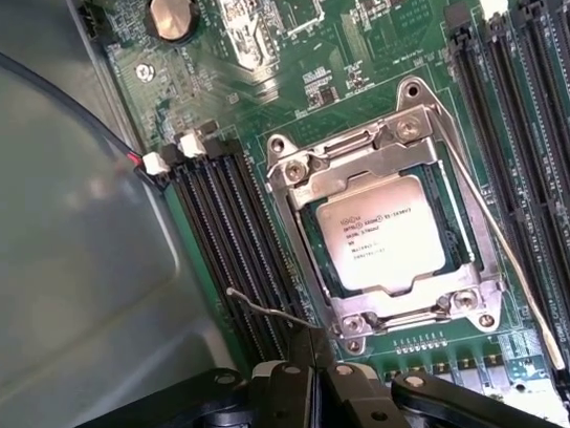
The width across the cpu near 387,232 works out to 4.3 centimeters.
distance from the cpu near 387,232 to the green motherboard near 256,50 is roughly 9.1 centimeters
